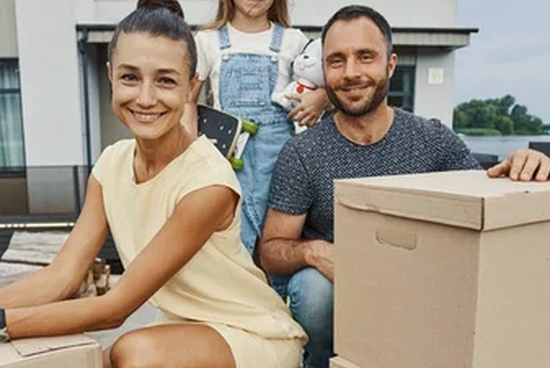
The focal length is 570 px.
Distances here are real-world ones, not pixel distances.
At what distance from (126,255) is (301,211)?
0.64 metres

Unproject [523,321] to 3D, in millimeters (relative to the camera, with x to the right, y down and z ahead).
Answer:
(567, 315, 1295)

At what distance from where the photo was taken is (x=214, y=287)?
1.75m

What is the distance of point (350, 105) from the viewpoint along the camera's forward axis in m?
1.99

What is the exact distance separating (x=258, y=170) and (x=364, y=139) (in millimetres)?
499

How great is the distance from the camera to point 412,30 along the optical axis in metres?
9.54

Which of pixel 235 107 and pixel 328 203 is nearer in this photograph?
pixel 328 203

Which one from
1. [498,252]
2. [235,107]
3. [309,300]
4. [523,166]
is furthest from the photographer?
[235,107]

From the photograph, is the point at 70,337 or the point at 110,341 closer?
the point at 70,337

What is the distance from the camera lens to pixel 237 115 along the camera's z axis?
7.83ft

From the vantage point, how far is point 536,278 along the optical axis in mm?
1308

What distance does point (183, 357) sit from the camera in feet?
5.10

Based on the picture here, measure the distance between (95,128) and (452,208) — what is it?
976cm

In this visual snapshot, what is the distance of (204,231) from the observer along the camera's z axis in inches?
63.0

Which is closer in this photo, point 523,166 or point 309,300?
point 523,166

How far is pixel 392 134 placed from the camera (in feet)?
6.79

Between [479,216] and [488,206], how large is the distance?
0.09 feet

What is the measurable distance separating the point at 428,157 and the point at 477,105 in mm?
35254

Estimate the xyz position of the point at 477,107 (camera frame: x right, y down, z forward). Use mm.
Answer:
(12077, -4530, 34701)

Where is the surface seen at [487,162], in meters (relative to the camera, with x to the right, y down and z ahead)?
(3.43, -0.33, 9.33)

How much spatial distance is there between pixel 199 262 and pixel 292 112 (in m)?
0.83

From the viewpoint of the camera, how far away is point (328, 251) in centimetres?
196

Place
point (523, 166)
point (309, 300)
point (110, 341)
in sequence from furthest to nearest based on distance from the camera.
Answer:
1. point (110, 341)
2. point (309, 300)
3. point (523, 166)
